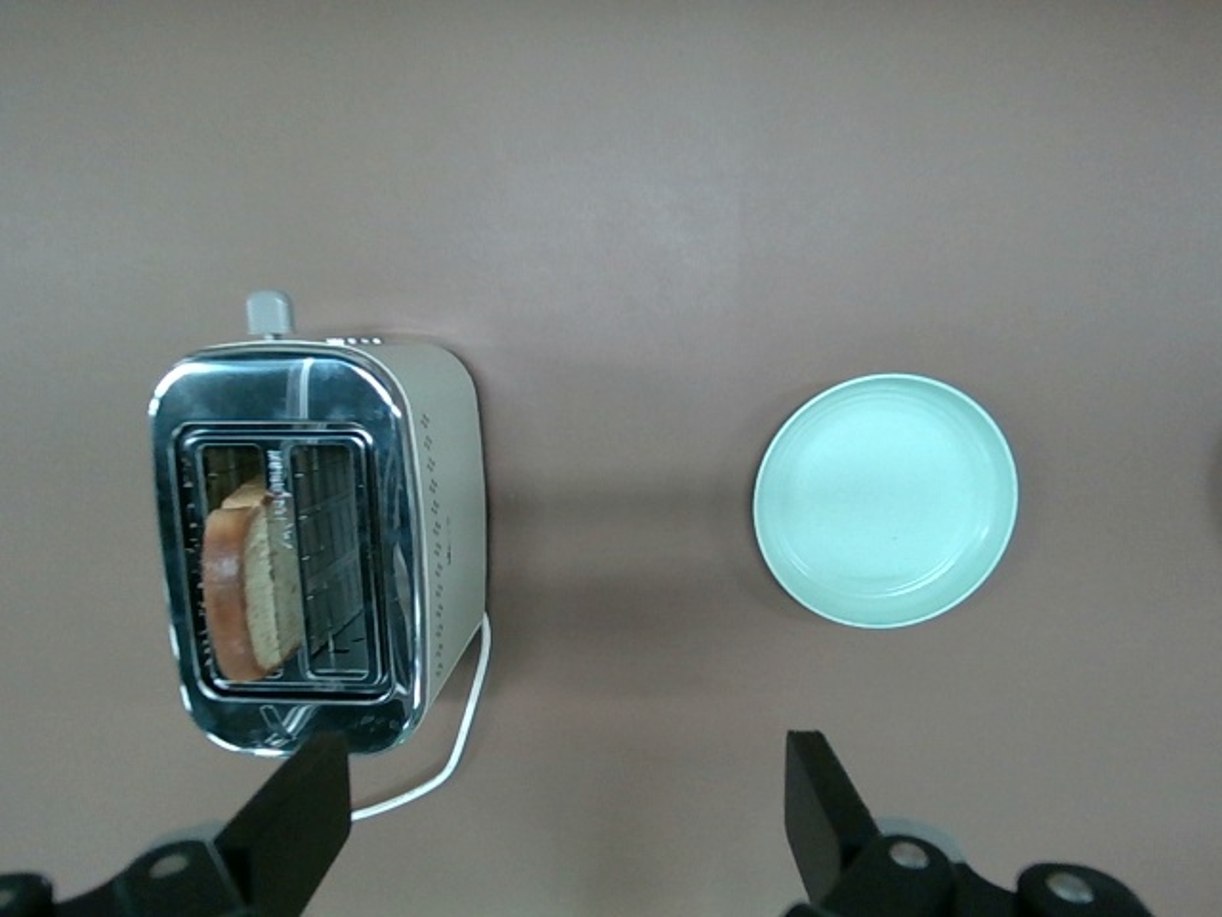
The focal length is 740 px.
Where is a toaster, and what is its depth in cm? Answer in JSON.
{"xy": [354, 430], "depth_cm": 40.9}
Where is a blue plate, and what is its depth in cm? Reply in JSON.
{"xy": [888, 478], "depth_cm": 57.4}
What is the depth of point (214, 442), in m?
0.416
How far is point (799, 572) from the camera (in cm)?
58.8
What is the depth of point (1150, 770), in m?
0.613
